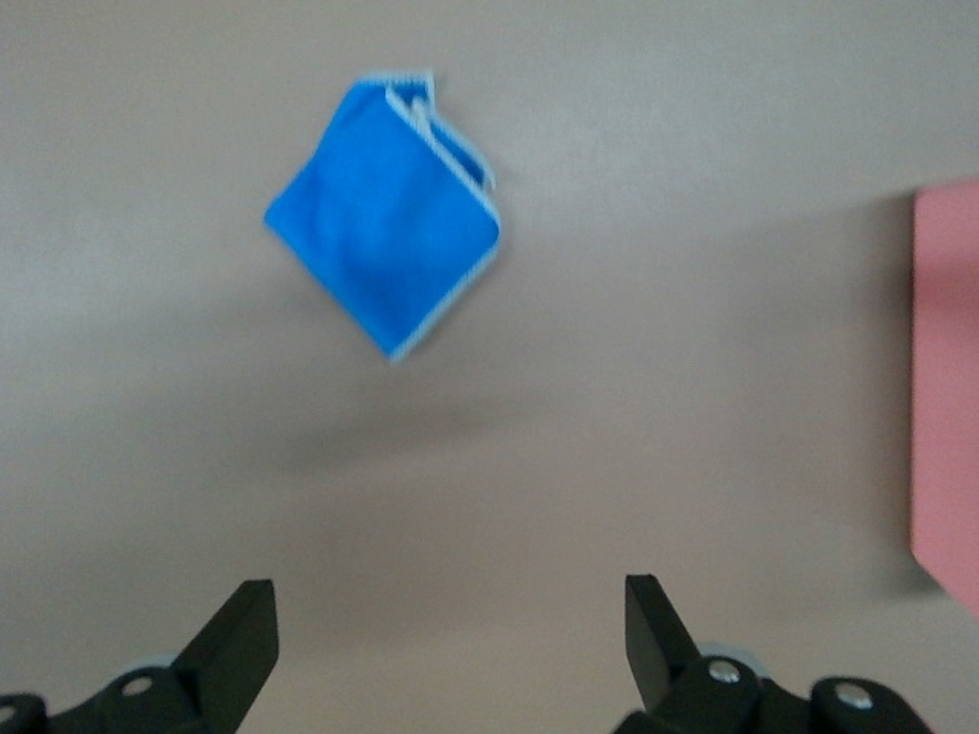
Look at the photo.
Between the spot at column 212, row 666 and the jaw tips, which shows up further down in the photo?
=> The spot at column 212, row 666 is further down in the photo.
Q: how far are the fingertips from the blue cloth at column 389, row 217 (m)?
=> Close to 0.295 m.
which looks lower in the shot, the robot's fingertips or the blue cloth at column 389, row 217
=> The robot's fingertips are lower in the shot.
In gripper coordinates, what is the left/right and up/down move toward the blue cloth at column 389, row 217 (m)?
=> Move 0.057 m to the left and 0.134 m up.
